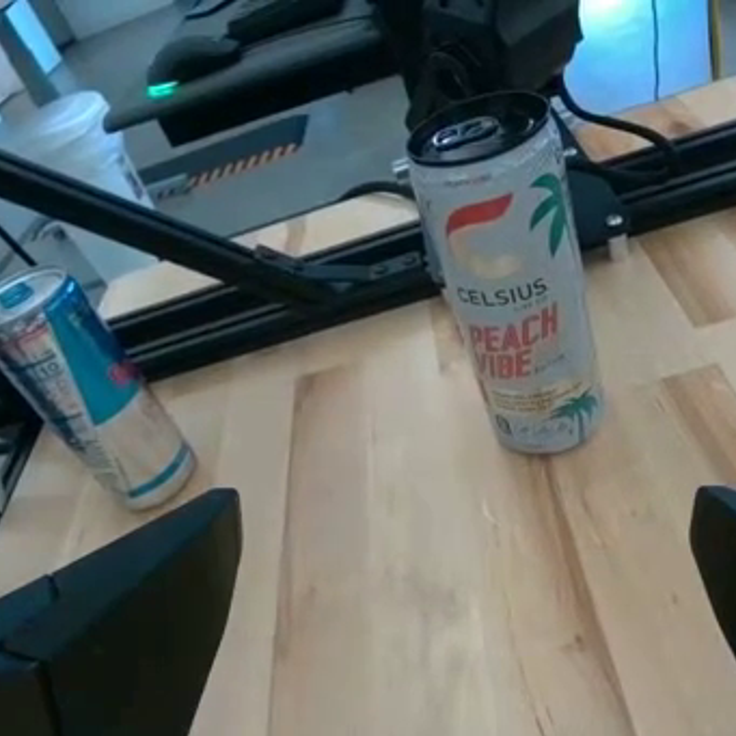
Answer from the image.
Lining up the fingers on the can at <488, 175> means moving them 1.7 cm right and 4.1 cm up.
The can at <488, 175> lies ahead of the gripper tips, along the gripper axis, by 15.8 cm.
